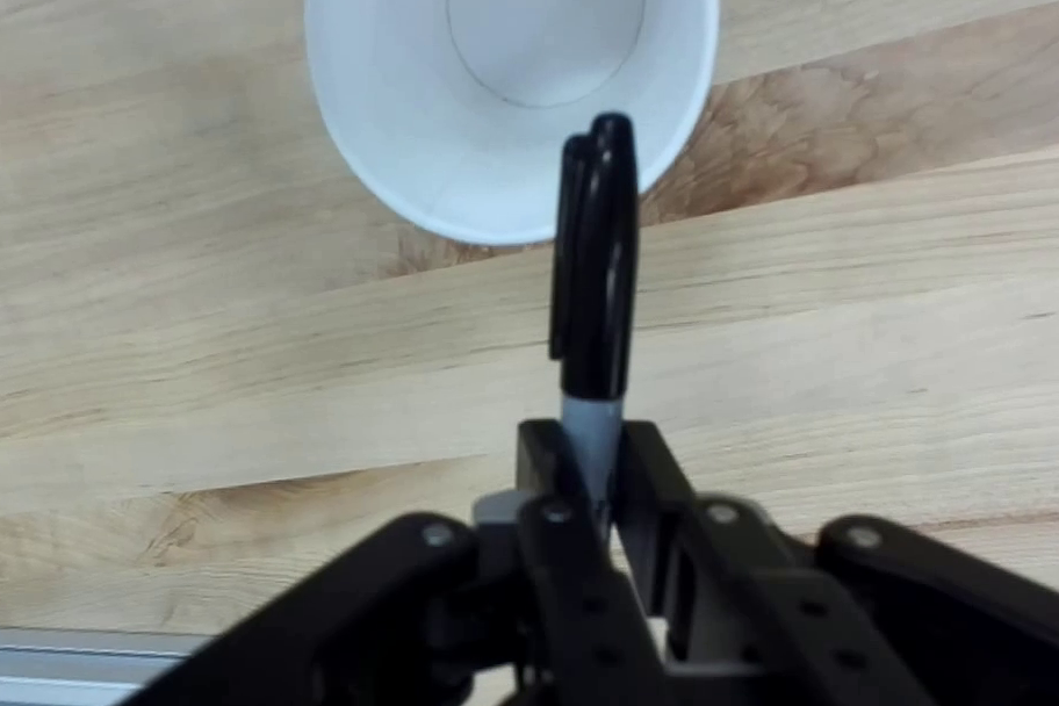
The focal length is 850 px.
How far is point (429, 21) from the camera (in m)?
0.26
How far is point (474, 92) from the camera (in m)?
0.28
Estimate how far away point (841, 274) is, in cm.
29.6
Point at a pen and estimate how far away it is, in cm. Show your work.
Location: (602, 274)
Edge pixels: (551, 320), (632, 325)
Span in pixels = sqrt((632 - 551)^2 + (325 - 320)^2) = 81 px
Real span: about 1.5 cm
Distance = focal length * real span / span in pixels = 850 * 1.5 / 81 = 15.7 cm
